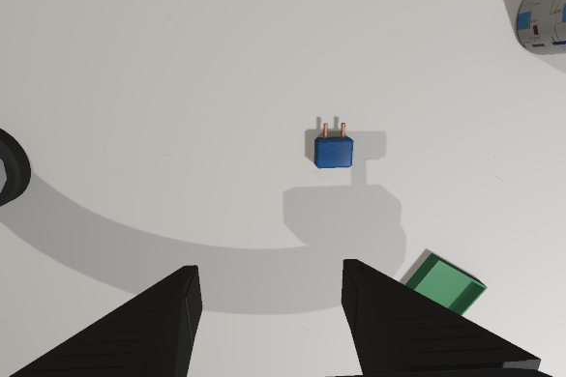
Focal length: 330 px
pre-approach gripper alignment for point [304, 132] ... 0.04m right, 0.01m up
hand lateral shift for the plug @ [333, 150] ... 0.07m right
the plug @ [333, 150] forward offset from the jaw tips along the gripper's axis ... 0.24m
